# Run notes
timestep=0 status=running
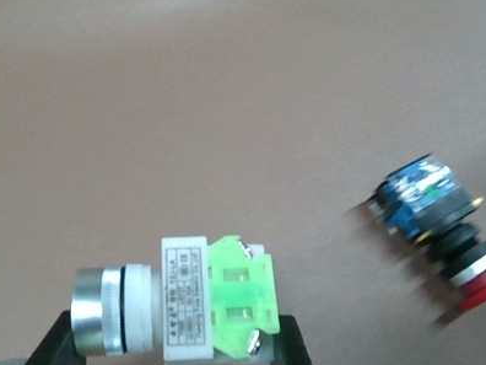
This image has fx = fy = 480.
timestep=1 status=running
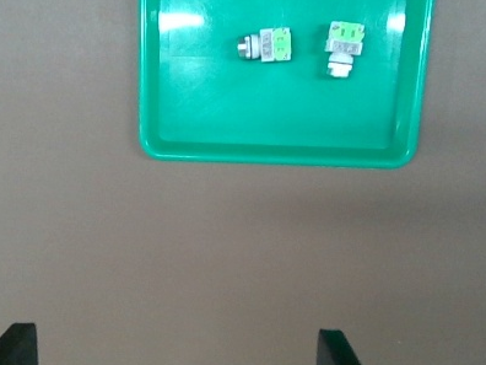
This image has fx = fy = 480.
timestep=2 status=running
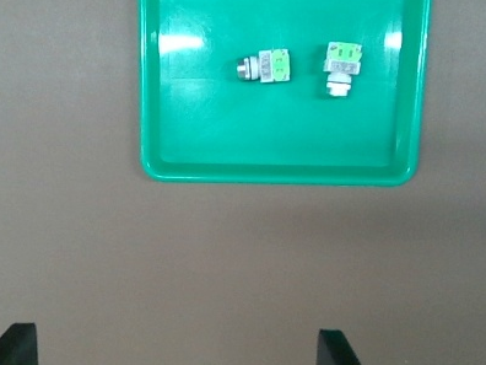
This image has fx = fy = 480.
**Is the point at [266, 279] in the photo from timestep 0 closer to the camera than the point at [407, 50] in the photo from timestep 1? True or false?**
True.

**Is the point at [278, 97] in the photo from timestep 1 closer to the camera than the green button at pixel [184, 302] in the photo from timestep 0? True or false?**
False.

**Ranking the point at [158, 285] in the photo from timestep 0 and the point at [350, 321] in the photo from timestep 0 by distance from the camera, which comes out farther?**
The point at [350, 321] in the photo from timestep 0.

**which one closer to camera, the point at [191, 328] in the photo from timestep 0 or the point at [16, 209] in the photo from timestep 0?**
The point at [191, 328] in the photo from timestep 0.

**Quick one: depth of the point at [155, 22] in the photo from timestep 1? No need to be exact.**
57cm.

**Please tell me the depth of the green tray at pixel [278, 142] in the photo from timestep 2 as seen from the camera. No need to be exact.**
61cm.

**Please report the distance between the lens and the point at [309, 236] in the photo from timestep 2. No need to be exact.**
63cm.

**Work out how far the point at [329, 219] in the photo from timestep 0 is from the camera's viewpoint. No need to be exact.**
27cm.

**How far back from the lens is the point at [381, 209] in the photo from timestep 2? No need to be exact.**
63cm.

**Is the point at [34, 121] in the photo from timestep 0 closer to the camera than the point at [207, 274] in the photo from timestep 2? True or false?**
True.

